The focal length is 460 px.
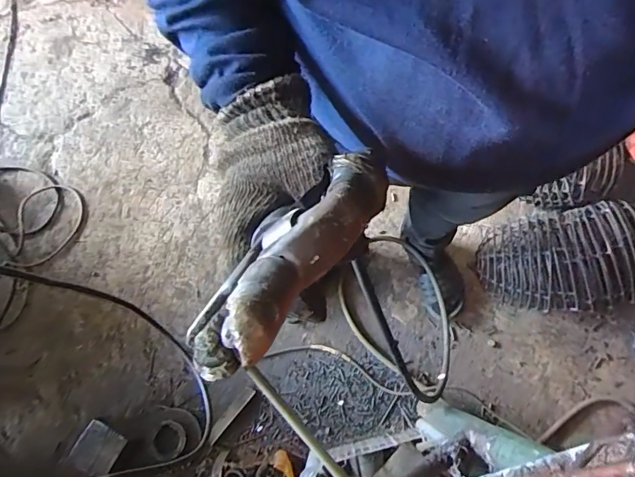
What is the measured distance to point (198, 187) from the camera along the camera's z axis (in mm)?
1293

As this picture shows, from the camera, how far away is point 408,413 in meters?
1.08

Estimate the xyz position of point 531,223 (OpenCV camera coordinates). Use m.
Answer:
(0.526, -0.037, 1.109)

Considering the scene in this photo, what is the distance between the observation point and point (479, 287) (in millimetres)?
1185

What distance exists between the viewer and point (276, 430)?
1.09 metres

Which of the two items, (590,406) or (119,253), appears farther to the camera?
(119,253)

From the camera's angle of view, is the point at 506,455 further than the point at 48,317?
No

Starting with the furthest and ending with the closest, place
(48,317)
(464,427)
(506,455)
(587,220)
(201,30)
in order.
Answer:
(48,317) → (587,220) → (464,427) → (506,455) → (201,30)

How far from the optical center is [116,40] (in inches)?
57.27

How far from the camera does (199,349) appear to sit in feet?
0.58

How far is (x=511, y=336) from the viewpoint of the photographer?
1.15m

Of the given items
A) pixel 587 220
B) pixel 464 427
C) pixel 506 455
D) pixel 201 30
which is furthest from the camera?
pixel 587 220

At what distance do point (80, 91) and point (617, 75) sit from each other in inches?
58.94

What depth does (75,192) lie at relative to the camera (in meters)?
1.30

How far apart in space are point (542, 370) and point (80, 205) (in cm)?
129.5

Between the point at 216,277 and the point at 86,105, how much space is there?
67.5 centimetres

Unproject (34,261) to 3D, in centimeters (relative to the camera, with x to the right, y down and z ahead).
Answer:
(-74.0, 6.1, 121.8)

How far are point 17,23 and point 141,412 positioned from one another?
1.27m

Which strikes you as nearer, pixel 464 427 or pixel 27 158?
pixel 464 427

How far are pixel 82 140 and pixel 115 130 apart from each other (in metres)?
0.10

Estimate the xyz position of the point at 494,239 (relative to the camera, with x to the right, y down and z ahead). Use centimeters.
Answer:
(44.9, 0.2, 114.8)

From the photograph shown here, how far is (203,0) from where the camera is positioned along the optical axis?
304 mm

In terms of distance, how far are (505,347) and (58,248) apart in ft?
3.90
